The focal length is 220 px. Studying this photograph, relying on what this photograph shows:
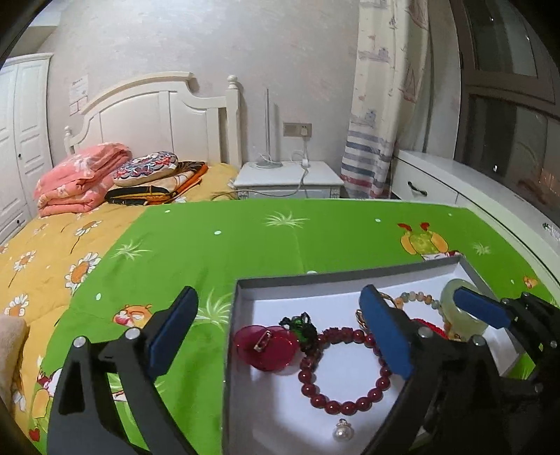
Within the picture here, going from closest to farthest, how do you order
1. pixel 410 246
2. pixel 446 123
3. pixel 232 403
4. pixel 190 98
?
pixel 232 403
pixel 410 246
pixel 446 123
pixel 190 98

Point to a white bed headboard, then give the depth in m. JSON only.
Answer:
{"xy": [154, 112], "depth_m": 1.057}

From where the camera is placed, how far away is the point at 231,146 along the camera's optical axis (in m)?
1.23

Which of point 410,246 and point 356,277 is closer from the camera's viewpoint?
point 356,277

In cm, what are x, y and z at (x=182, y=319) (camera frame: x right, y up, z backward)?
(-4.6, -4.2, -8.9)

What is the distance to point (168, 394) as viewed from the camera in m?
0.12

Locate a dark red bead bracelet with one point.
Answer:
[345, 378]

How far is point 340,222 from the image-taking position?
353 mm

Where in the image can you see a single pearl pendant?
(342, 432)

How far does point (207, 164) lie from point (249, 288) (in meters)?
1.18

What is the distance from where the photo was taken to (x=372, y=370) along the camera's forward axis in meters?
0.14

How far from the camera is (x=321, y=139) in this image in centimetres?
125.5

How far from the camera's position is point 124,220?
713mm

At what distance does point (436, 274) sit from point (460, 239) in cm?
16.4

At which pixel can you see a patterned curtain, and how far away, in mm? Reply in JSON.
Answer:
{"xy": [389, 105], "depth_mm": 690}

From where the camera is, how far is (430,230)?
1.075 ft

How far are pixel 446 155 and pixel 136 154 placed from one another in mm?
1872

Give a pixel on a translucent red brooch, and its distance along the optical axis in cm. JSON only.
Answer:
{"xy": [266, 347], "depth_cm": 14.7}

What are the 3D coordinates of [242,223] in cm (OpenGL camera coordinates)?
(-5.9, 1.1, -34.9)

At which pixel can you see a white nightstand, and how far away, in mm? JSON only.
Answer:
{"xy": [287, 179], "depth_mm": 1006}

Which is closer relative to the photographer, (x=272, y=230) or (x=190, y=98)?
(x=272, y=230)

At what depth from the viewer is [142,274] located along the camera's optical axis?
0.24 meters

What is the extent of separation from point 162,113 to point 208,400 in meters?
1.45
